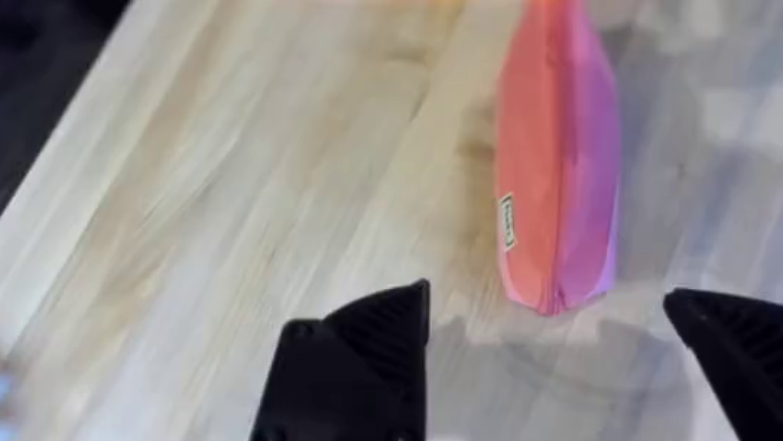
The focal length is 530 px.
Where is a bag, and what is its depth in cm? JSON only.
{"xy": [558, 172], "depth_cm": 32.0}
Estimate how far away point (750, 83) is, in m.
0.401
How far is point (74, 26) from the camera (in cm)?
163.7
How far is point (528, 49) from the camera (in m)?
0.354
